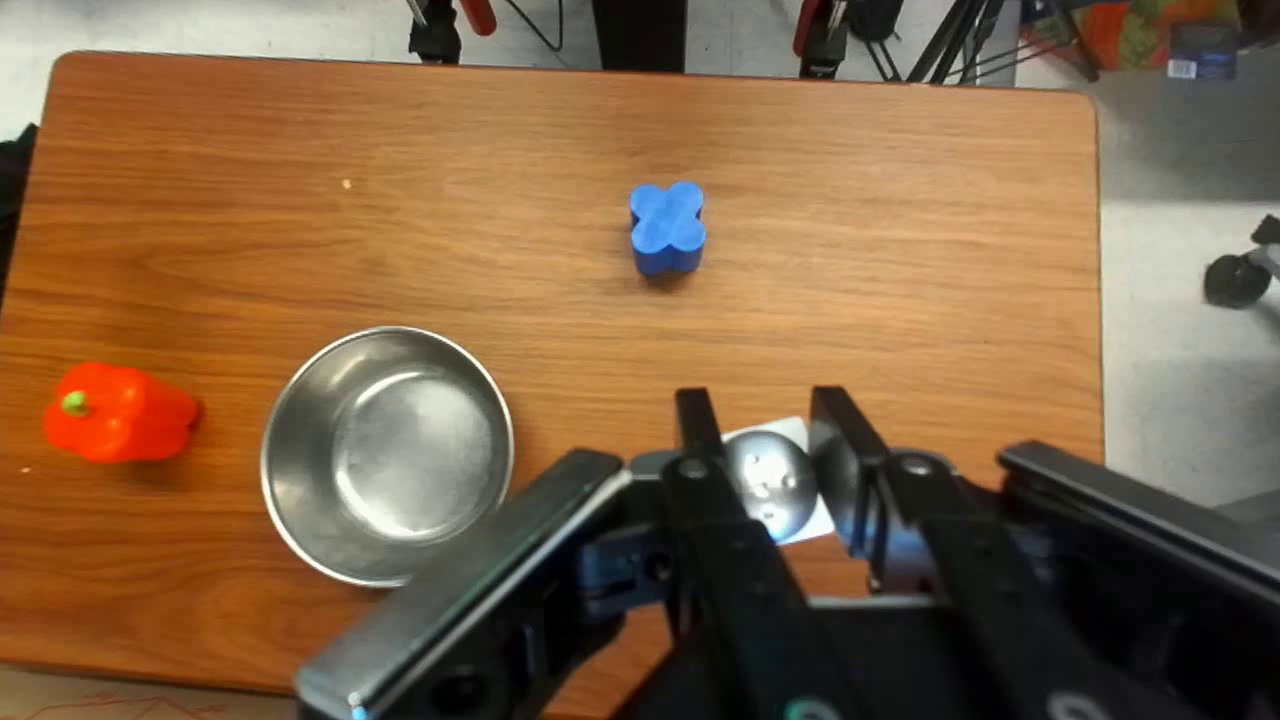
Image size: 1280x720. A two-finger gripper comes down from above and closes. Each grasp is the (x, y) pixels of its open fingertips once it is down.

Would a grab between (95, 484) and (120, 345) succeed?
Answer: Yes

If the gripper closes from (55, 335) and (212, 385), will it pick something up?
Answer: No

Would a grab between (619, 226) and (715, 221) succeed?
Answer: Yes

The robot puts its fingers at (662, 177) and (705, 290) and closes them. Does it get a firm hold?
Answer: Yes

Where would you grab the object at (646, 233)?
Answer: [[614, 239], [720, 234]]

